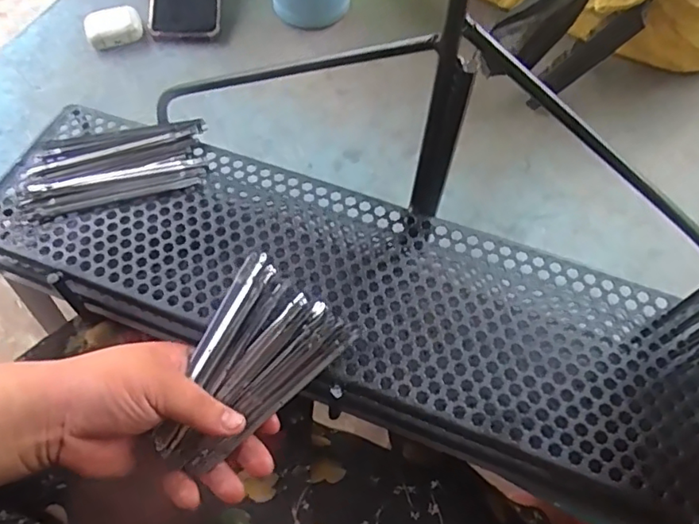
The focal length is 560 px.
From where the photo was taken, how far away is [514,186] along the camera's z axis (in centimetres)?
53.3

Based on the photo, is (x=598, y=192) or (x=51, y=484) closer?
(x=51, y=484)

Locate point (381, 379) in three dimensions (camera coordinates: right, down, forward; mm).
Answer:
(20, 75, 361)

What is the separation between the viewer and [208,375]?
35.3 cm

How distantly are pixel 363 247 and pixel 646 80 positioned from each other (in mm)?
397

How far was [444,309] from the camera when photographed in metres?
0.383

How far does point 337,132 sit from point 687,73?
1.200 ft

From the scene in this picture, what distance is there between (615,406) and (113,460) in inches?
12.19

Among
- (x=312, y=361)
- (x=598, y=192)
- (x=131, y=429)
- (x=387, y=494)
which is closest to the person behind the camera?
(x=131, y=429)

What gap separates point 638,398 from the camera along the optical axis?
35.8cm

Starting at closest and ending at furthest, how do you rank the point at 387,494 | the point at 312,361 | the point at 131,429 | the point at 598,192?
1. the point at 131,429
2. the point at 312,361
3. the point at 387,494
4. the point at 598,192

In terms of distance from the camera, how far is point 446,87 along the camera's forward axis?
32.1 centimetres

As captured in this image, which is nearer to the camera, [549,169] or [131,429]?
[131,429]

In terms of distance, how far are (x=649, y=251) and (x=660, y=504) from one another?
23.8 centimetres

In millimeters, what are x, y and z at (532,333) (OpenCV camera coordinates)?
(120, 47, 377)

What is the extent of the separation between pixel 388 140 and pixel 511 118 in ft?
0.428

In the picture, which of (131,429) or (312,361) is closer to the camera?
(131,429)

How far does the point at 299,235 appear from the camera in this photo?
40.9cm

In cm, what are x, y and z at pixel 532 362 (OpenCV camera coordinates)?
(11.7, 6.5, 36.8)

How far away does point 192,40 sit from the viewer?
0.606 metres

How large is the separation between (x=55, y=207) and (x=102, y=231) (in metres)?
0.043

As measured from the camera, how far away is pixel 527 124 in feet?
1.881

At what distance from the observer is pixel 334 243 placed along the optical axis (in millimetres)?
406
